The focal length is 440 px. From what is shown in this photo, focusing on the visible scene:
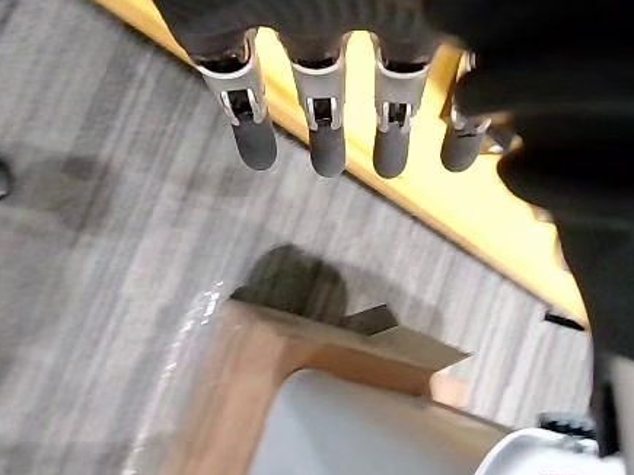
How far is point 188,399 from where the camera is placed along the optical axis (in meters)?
0.612

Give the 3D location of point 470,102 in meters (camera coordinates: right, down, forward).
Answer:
(0.023, -0.021, 0.065)

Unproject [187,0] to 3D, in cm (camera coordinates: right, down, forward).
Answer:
(-2.3, -4.2, 8.0)

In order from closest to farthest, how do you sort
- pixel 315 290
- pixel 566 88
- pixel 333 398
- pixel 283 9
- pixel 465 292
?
1. pixel 566 88
2. pixel 283 9
3. pixel 333 398
4. pixel 315 290
5. pixel 465 292

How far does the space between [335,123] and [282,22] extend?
68 millimetres

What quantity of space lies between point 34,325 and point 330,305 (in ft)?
1.306

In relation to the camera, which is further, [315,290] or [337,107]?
[315,290]

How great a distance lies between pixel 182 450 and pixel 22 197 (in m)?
0.363

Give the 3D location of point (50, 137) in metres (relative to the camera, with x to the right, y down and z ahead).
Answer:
(-0.285, -0.108, 0.497)

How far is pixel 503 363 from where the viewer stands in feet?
3.523

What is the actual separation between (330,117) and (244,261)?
50.0 cm

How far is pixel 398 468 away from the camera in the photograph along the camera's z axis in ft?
1.116

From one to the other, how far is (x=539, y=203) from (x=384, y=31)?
0.154 ft

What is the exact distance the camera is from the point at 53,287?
516mm

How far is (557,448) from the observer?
0.288 meters

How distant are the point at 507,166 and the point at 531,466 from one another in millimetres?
289

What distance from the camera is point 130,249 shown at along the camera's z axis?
1.802 ft

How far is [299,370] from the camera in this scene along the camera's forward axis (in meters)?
0.505

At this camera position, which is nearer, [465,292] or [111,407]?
[111,407]

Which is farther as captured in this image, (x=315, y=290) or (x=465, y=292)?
(x=465, y=292)

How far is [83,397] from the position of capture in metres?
0.544

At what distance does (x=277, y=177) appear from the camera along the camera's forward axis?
641 mm

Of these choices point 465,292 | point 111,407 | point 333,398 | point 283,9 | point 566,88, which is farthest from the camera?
point 465,292
